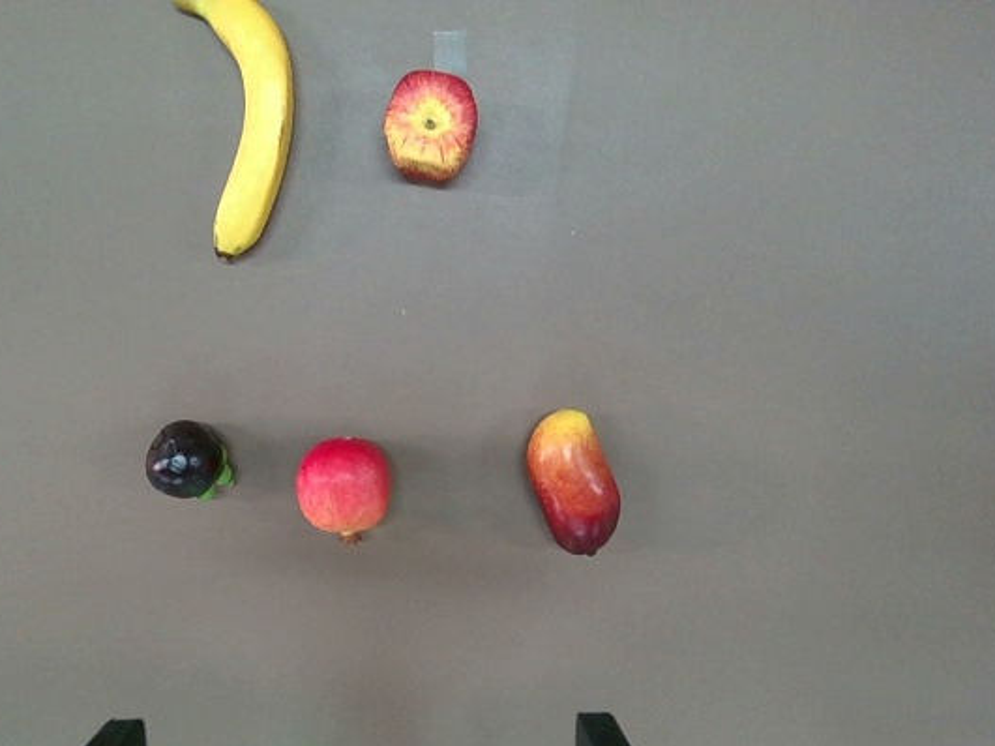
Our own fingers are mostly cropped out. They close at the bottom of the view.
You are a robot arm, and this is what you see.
The alignment correction needed for the red apple at pixel x=430, y=130 in the gripper's own frame is 2.2cm to the right and 25.6cm up.
The elongated red-yellow fruit at pixel x=570, y=473 is located 42.9cm from the end effector's fingertips.
The z-distance from the camera to the red apple at pixel x=430, y=130 is 49.5cm.
